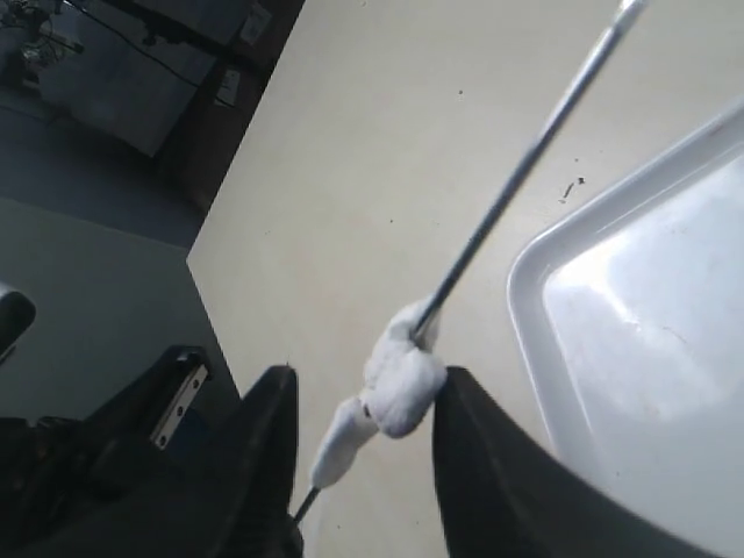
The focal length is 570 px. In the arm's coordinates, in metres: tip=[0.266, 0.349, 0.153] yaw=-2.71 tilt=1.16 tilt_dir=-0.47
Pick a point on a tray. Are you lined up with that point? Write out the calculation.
Tray: at (626, 297)
Spot straight below the gripper: (735, 463)
Error right in the picture ≈ -0.028 m
Error up in the picture ≈ 0.072 m
Picture right, in the arm's axes = (cos(yaw), sin(yaw)) = (cos(-2.71), sin(-2.71)) = (-0.908, -0.418)
Picture up, in the arm's axes = (-sin(yaw), cos(yaw)) = (0.418, -0.908)
Move = error right × picture right + error up × picture up = -0.028 × (-0.908, -0.418) + 0.072 × (0.418, -0.908) = (0.056, -0.054) m
Target = tip + move = (0.266, 0.349) + (0.056, -0.054) = (0.322, 0.295) m
Distance to move = √(0.056² + (-0.054)²) = 0.078 m
Lined up (within 0.02 m)? 0.078 ≥ 0.02, so no
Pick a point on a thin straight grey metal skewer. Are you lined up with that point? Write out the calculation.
Thin straight grey metal skewer: at (629, 18)
Spot straight below the gripper: (735, 463)
Error right in the picture ≈ 0.003 m
Error up in the picture ≈ 0.218 m
Picture right, in the arm's axes = (cos(yaw), sin(yaw)) = (cos(-2.71), sin(-2.71)) = (-0.908, -0.418)
Picture up, in the arm's axes = (-sin(yaw), cos(yaw)) = (0.418, -0.908)
Move = error right × picture right + error up × picture up = 0.003 × (-0.908, -0.418) + 0.218 × (0.418, -0.908) = (0.088, -0.199) m
Target = tip + move = (0.266, 0.349) + (0.088, -0.199) = (0.354, 0.150) m
Distance to move = √(0.088² + (-0.199)²) = 0.218 m
Lined up (within 0.02 m)? 0.218 ≥ 0.02, so no
